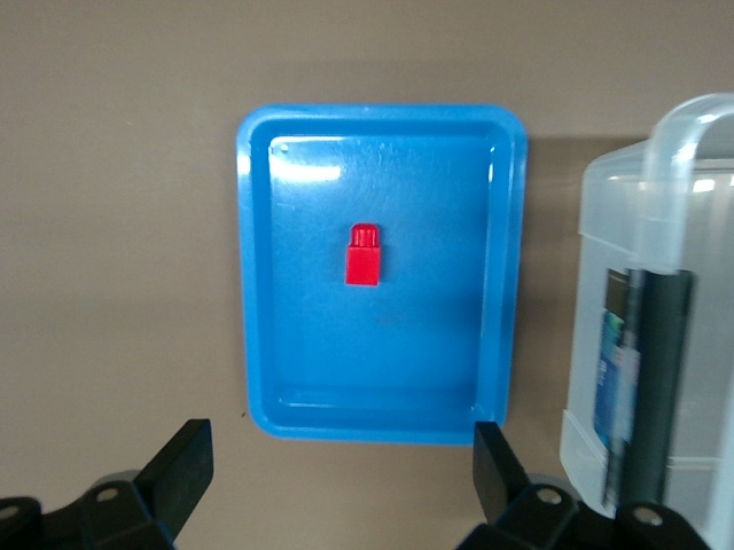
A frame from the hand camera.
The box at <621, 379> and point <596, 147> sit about 9.1 in from each other.
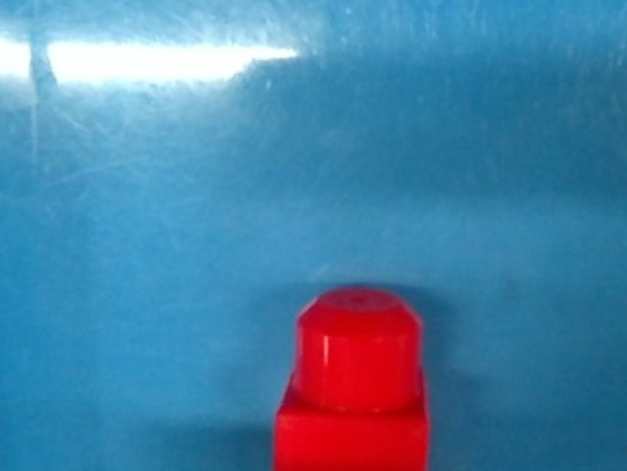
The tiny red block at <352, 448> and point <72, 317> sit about 3.0 in from each other.
